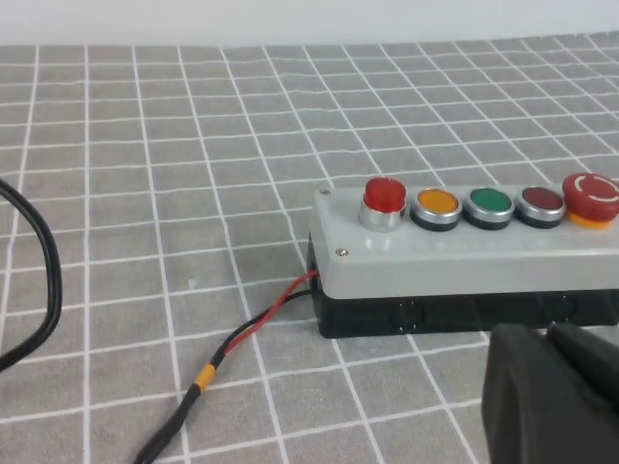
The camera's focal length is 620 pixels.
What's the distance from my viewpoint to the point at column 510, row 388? Its depth is about 9.1 centimetres.
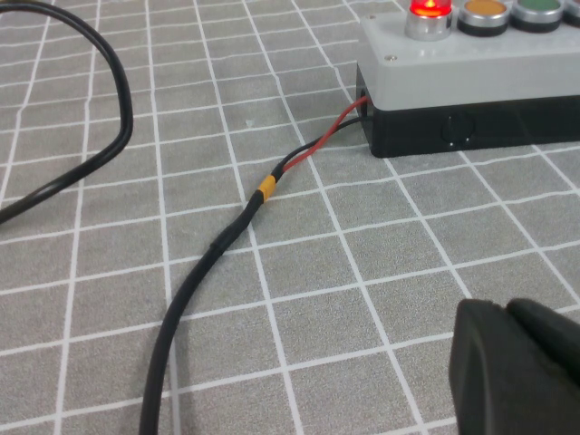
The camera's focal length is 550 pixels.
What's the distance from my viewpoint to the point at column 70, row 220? Its depth is about 33.0 centimetres.
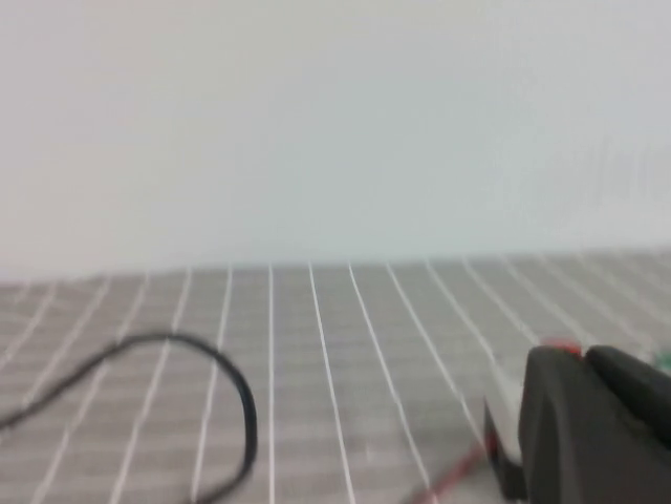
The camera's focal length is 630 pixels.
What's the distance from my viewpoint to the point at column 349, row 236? Its depth is about 79.1 centimetres.
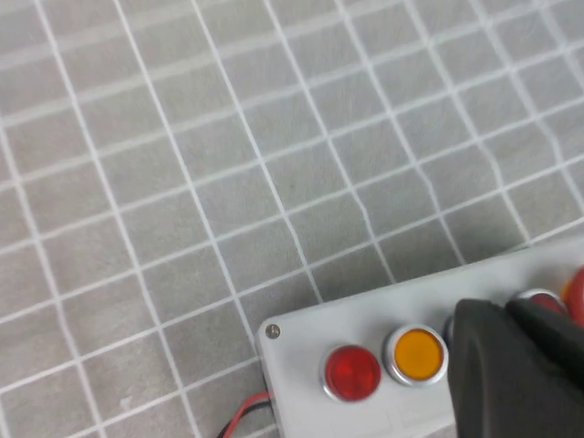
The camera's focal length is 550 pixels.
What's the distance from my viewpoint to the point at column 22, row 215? Its depth is about 33.5 centimetres.
